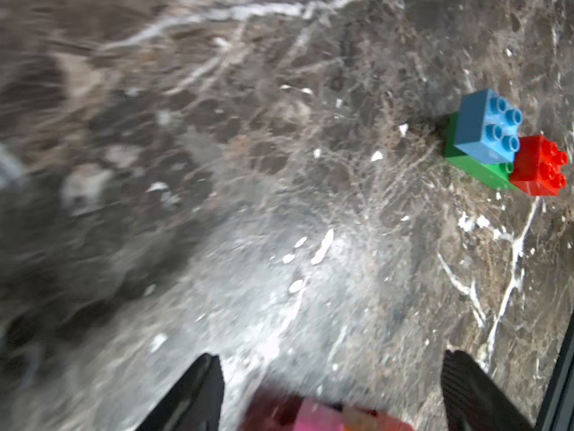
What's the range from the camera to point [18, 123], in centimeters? Around 12.0 centimeters.
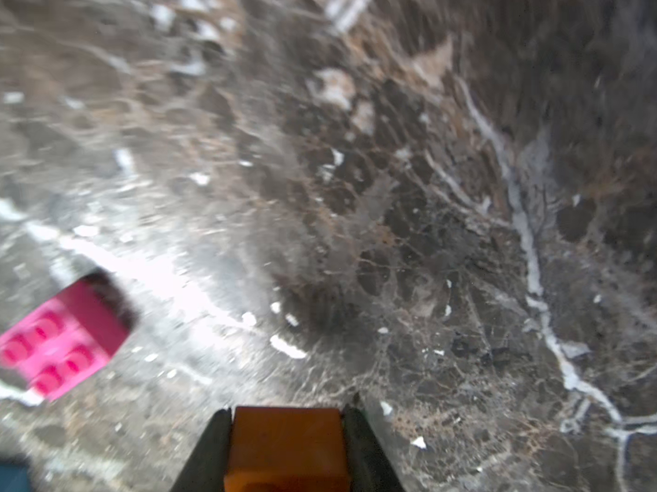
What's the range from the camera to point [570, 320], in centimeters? Around 16.1 centimeters.
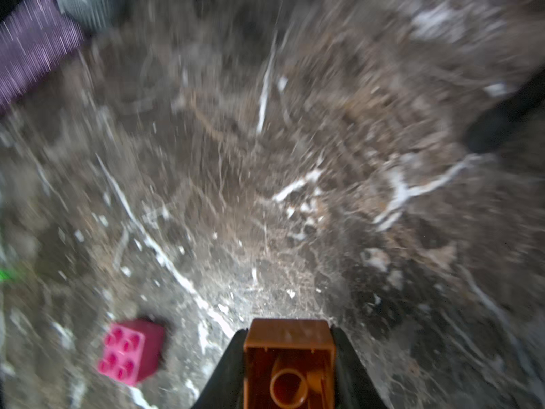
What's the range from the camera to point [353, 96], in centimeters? Around 16.6 centimeters.
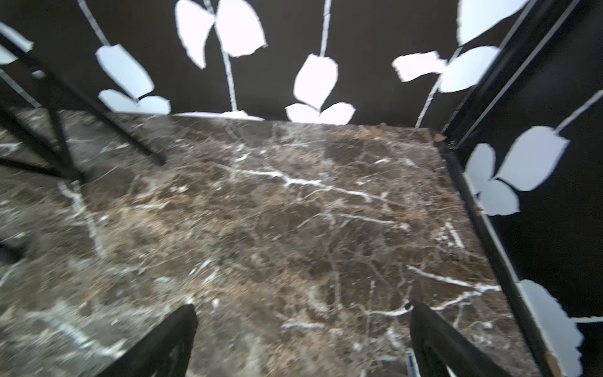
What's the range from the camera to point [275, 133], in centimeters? Around 41.4 centimeters.
